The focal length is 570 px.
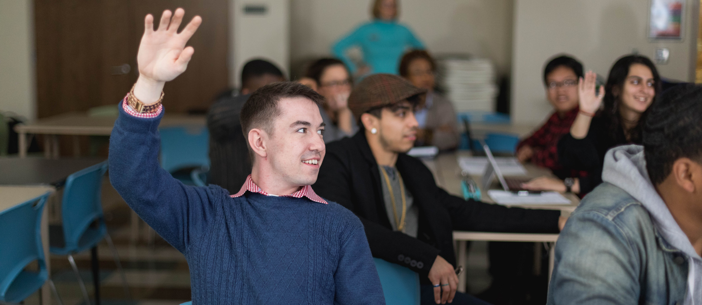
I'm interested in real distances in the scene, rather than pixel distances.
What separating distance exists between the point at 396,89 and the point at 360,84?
0.15m

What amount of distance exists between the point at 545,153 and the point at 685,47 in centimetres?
247

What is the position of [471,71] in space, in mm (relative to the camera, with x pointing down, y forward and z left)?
(-750, 5289, -1119)

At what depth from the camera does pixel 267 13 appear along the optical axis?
5738 millimetres

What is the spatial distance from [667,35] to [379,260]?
4285mm

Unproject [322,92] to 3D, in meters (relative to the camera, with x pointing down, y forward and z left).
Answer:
(-0.35, 3.34, 0.17)

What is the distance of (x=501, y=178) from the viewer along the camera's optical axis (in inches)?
94.1

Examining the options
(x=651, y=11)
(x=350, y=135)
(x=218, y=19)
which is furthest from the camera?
(x=218, y=19)

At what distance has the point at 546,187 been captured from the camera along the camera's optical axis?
2.47 meters

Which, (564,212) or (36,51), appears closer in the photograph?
(564,212)

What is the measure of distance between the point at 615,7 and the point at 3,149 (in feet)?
16.5

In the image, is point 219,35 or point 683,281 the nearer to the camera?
point 683,281

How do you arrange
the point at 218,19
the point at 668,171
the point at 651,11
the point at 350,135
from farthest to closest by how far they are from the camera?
the point at 218,19
the point at 651,11
the point at 350,135
the point at 668,171

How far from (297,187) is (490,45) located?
16.5ft

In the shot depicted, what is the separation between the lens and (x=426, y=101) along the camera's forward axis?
3.92 m

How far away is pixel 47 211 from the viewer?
2.21 metres

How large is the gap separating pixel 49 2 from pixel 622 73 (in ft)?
18.7

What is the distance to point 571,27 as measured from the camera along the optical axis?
5.04m

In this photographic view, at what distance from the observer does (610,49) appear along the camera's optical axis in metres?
4.96

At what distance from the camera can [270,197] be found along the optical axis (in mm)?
1264

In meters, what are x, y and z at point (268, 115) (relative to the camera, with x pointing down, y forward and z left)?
(-0.08, 1.28, 0.19)

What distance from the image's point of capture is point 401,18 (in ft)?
19.7
